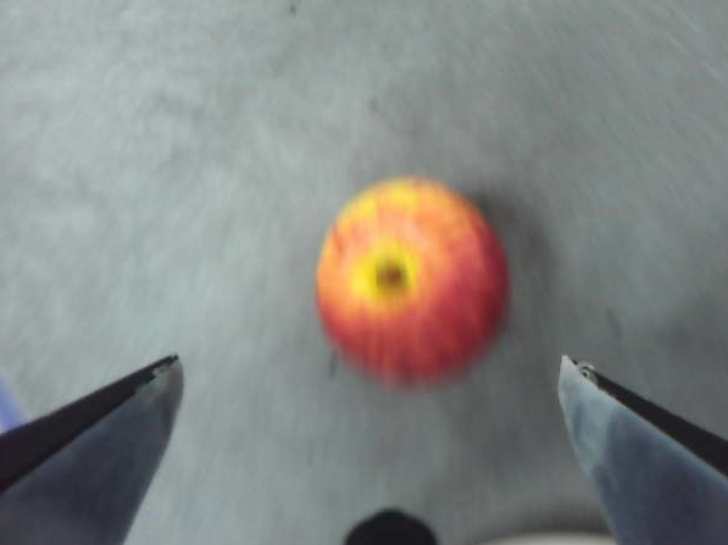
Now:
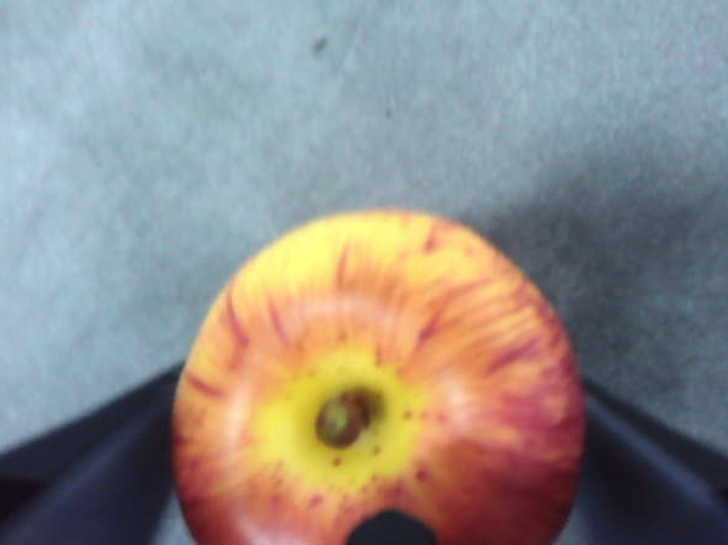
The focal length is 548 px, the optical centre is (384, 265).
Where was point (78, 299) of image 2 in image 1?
[256, 262]
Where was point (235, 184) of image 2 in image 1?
[334, 191]
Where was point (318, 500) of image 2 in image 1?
[376, 304]
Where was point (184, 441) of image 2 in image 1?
[321, 292]
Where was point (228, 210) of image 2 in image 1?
[331, 205]
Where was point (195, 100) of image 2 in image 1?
[309, 147]
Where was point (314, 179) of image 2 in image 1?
[376, 183]
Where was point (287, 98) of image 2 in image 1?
[359, 139]
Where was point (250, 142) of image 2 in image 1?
[340, 166]
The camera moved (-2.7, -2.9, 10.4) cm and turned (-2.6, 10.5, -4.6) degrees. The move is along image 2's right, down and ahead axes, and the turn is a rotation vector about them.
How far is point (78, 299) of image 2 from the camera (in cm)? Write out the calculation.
In image 1: (256, 262)
Lens distortion: small
Corrected for the turn = (256, 262) rotated by (2.6, -10.5, 4.6) degrees = (146, 221)
Parallax in y = 221 - 299 = -78 px
Pixels from centre = 221 - 265 = -44 px
Depth = (focal length * move down - pixels from centre * move ahead) / parallax = (548 * (-2.9) - (-44) * 10.4) / (-78) = (-1589.2 - (-457.6)) / (-78) = -1131.6 / (-78) = 14.5 cm
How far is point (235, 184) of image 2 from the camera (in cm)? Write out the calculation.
In image 1: (334, 191)
Lens distortion: small
Corrected for the turn = (334, 191) rotated by (2.6, -10.5, 4.6) degrees = (237, 154)
Parallax in y = 154 - 184 = -30 px
Pixels from centre = 154 - 265 = -111 px
Depth = (focal length * move down - pixels from centre * move ahead) / parallax = (548 * (-2.9) - (-111) * 10.4) / (-30) = (-1589.2 - (-1154.4)) / (-30) = -434.8 / (-30) = 14.5 cm
